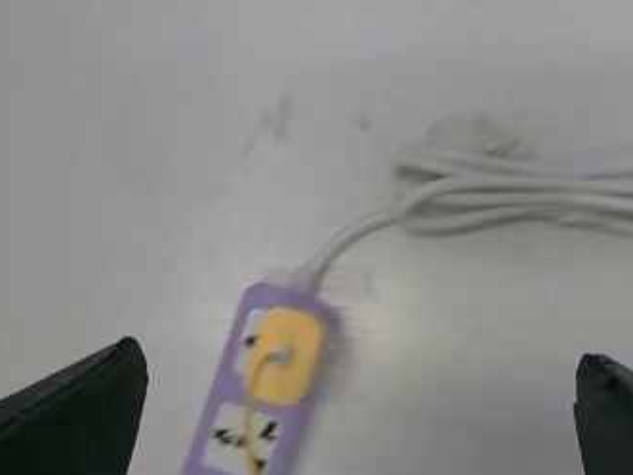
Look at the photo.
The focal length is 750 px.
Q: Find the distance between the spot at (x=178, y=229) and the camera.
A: 42.5 centimetres
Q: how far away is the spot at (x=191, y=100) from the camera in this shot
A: 43.5 centimetres
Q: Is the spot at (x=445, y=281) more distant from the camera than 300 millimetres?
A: yes
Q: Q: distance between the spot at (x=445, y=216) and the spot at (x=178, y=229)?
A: 14.8 centimetres
